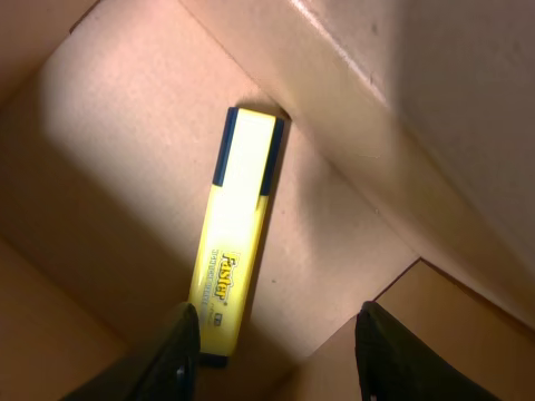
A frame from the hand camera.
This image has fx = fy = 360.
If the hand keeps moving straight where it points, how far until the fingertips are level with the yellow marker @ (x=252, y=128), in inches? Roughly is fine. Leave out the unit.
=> 3
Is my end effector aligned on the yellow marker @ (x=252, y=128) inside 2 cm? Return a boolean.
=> false
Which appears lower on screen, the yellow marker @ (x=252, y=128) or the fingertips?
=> the fingertips
